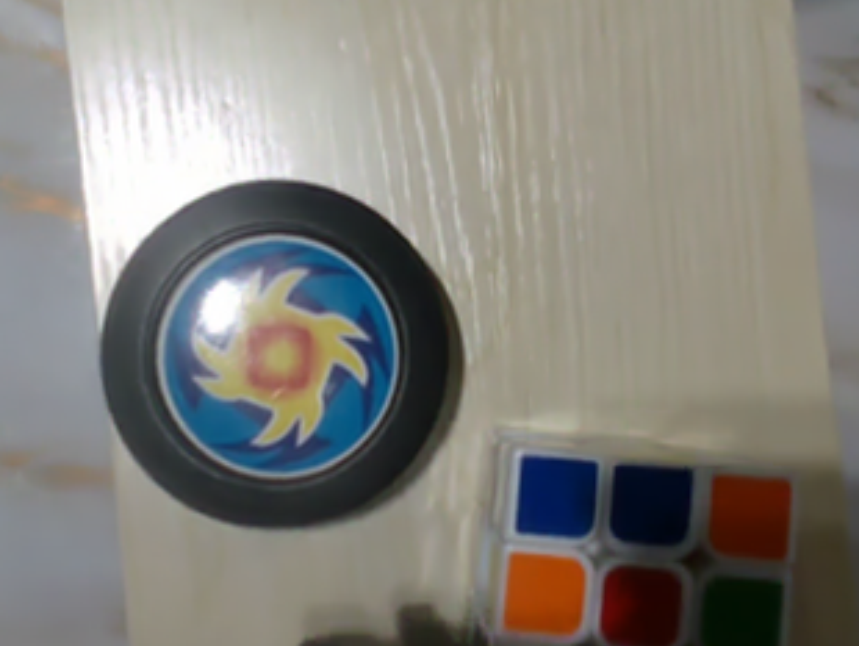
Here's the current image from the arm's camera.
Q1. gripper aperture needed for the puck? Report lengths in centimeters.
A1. 7.3 cm.

